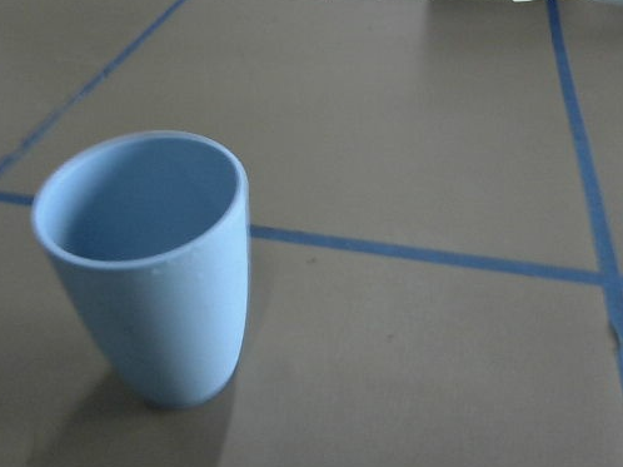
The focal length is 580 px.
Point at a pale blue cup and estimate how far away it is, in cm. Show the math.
Location: (140, 220)
Opposite edges: (140, 133), (140, 395)
Size in pixels = 395 - 133 = 262 px
Actual size ~ 11.4 cm
Depth = focal length * actual size / size in pixels = 580 * 11.4 / 262 = 25.2 cm
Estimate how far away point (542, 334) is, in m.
0.283
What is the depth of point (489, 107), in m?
0.452
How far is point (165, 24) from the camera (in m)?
0.615
